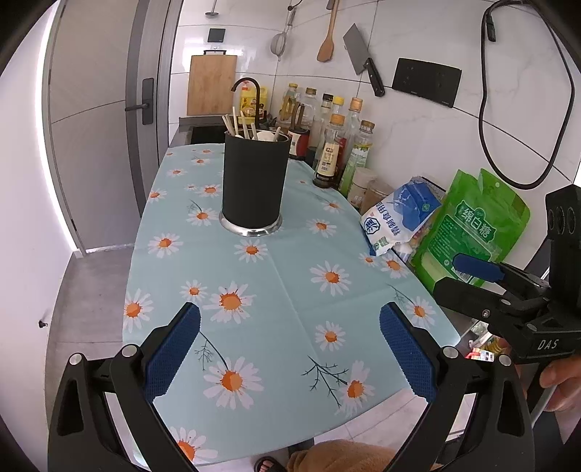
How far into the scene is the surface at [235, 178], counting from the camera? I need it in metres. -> 0.334 metres
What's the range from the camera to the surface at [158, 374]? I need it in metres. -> 0.063 metres
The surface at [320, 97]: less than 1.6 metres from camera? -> yes
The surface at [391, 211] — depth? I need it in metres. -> 0.414 metres
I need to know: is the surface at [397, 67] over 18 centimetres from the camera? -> yes
